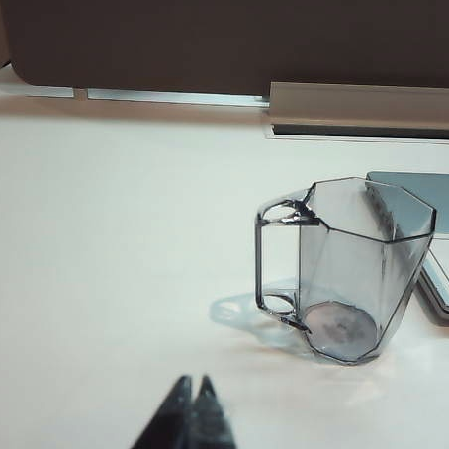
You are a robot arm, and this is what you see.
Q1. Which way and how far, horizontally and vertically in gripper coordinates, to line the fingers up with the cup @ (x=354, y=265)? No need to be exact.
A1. 7cm to the right; 7cm down

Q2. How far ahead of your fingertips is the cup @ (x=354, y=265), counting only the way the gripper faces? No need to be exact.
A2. approximately 15cm

